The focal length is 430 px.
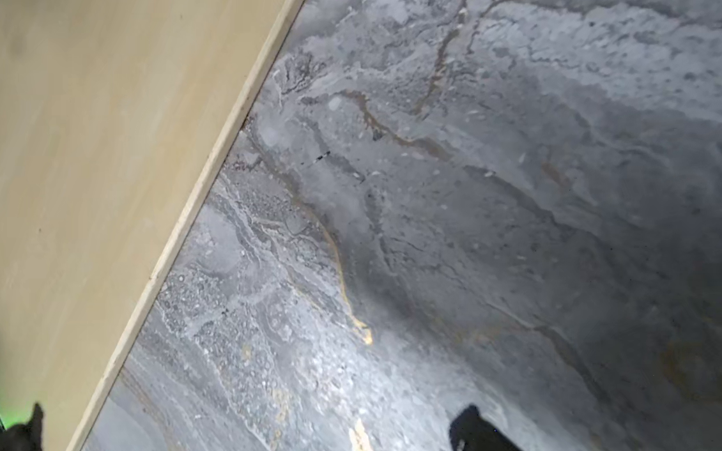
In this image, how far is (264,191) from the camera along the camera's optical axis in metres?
0.173

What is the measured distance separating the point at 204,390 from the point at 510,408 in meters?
0.117

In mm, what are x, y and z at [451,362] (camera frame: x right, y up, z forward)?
(26, -41, 151)

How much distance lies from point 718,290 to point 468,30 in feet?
0.304

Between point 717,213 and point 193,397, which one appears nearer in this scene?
point 717,213

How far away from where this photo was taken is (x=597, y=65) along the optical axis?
0.141 m

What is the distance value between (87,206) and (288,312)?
132 millimetres

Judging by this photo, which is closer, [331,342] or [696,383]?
[696,383]

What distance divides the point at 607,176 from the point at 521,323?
4.5 cm

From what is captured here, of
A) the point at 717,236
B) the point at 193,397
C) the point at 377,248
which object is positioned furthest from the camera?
the point at 193,397

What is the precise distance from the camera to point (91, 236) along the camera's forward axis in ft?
0.668

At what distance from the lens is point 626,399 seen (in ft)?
0.452

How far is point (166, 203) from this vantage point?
0.619 feet

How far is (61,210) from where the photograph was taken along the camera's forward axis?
0.213 meters

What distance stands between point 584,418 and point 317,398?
0.264ft

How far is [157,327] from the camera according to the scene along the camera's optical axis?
18.9 centimetres

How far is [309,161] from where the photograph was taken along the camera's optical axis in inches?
6.57

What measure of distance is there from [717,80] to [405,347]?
0.349ft

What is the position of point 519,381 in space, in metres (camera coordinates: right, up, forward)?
(0.044, -0.043, 0.145)

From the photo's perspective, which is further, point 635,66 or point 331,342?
point 331,342

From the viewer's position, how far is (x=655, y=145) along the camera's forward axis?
13.7cm

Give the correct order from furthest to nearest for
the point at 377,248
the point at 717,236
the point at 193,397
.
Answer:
the point at 193,397
the point at 377,248
the point at 717,236

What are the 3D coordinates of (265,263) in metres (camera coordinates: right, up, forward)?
(-0.040, -0.014, 0.172)
